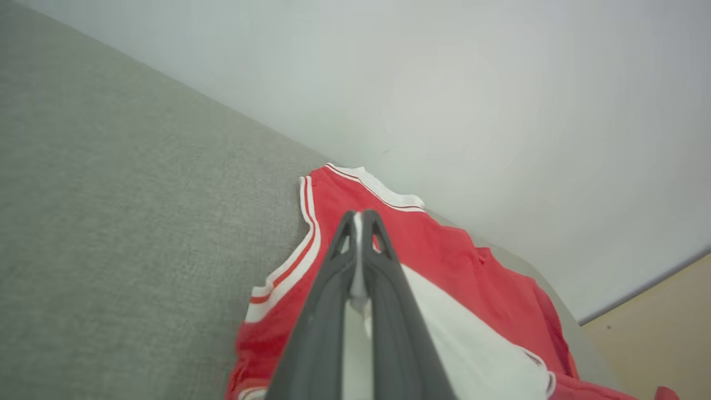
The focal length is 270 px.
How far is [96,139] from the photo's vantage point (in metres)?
0.180

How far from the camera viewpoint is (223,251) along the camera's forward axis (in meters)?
0.176

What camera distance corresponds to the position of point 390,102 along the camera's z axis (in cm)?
50.0

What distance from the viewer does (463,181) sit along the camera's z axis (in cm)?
62.8

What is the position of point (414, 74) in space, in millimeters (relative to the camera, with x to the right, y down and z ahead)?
(102, -247, 474)

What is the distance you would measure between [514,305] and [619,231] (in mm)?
743

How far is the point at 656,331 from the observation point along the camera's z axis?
33.84 inches

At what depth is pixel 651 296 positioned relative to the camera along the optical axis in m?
0.966

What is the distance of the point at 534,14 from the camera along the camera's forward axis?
1.437 ft

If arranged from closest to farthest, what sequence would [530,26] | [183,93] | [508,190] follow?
1. [183,93]
2. [530,26]
3. [508,190]

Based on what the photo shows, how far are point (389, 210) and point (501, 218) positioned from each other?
503 millimetres

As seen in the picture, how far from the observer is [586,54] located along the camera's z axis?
48.6cm

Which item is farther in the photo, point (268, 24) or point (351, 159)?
point (351, 159)

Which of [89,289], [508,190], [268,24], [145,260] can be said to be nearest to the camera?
[89,289]

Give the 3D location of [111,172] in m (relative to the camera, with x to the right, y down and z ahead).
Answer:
(-0.161, -0.027, 0.170)

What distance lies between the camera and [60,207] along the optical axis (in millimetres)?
138

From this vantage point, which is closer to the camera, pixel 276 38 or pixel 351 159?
pixel 276 38

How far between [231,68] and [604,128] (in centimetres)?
78.1

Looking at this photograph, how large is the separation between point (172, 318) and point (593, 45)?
73.3cm

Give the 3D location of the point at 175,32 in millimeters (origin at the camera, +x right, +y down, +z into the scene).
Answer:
(-277, -276, 395)

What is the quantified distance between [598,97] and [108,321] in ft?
2.638

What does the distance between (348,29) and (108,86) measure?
13.21 inches
